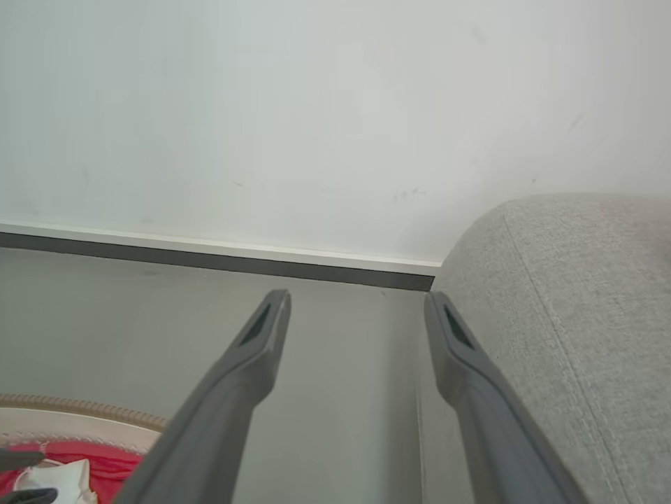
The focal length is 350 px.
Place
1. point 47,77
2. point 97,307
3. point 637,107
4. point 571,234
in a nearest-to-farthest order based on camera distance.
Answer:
point 571,234 < point 637,107 < point 47,77 < point 97,307

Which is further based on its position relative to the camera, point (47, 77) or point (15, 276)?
point (15, 276)

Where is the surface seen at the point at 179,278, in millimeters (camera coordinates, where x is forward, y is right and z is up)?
(700, -309, -54)

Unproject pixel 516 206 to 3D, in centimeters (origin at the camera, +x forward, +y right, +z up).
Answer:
(29.4, 16.0, 4.1)

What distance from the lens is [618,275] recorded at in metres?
0.188

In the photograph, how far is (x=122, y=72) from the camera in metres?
0.529

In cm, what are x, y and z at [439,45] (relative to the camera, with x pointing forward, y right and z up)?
(44.0, 13.2, 26.3)

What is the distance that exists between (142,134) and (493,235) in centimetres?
56.2

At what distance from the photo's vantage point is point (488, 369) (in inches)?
2.90

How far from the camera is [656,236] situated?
0.685ft

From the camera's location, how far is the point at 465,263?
0.297m

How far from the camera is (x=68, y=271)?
0.713 m

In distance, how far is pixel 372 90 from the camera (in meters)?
0.485

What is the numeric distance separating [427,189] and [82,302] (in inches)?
25.61

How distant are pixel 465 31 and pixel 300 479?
1.938 ft

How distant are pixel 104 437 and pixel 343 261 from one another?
43.0 cm

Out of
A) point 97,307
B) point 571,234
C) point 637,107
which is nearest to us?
point 571,234

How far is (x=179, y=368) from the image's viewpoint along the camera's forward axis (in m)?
0.532

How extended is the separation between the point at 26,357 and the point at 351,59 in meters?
0.665

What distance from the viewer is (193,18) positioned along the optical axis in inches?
18.67

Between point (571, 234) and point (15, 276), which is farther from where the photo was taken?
point (15, 276)

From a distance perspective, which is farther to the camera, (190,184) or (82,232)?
(82,232)

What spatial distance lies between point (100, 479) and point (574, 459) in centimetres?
39.9
